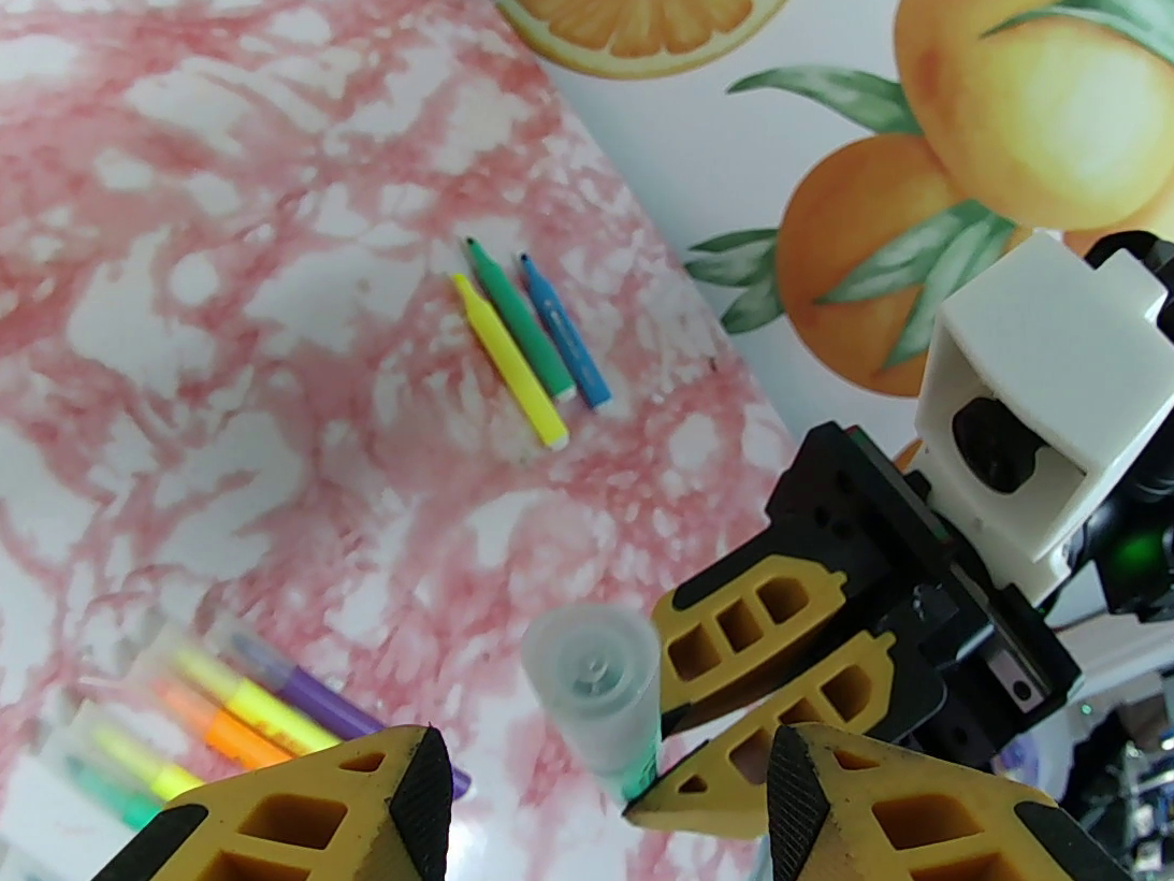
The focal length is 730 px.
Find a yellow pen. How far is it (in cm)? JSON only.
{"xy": [482, 319], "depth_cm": 42.8}
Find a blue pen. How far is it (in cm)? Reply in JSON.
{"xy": [545, 300], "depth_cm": 48.5}
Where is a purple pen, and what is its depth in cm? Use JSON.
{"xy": [263, 663], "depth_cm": 23.9}
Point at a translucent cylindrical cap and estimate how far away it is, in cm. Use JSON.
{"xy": [593, 659], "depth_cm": 8.1}
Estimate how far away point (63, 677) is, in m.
0.182
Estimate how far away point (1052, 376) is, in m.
0.095
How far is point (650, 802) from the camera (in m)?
0.133
